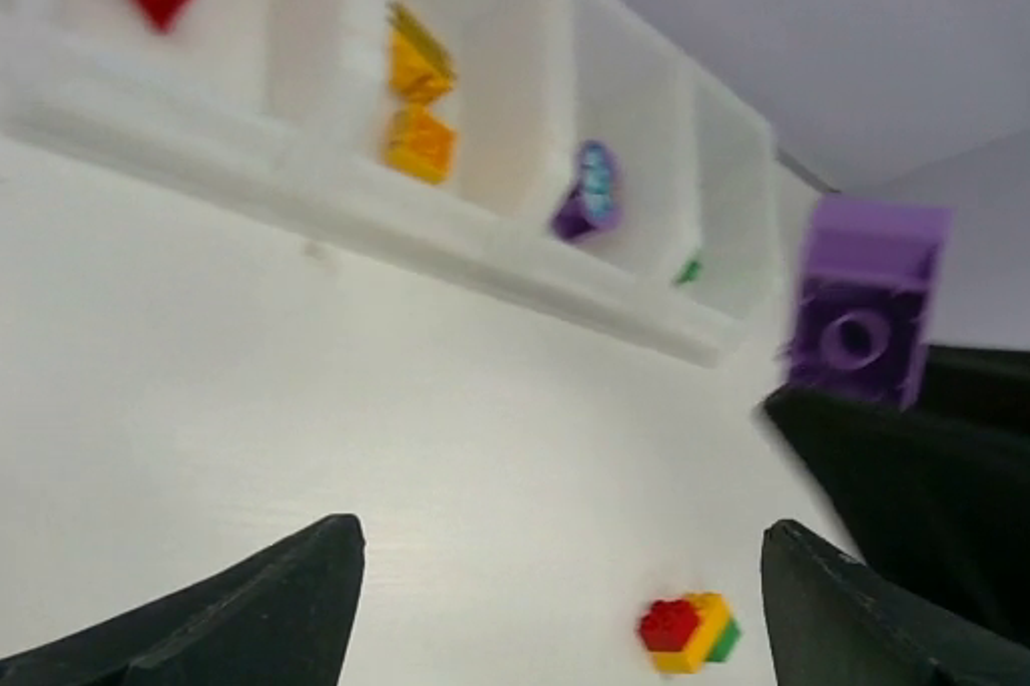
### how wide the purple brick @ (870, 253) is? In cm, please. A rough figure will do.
I'd put it at 3 cm.

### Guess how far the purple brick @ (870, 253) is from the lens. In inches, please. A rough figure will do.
Approximately 7 in.

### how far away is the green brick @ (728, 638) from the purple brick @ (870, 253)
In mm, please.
Roughly 426 mm.

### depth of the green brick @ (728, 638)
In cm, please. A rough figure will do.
56 cm, roughly.

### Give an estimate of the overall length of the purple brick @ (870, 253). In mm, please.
My estimate is 45 mm.

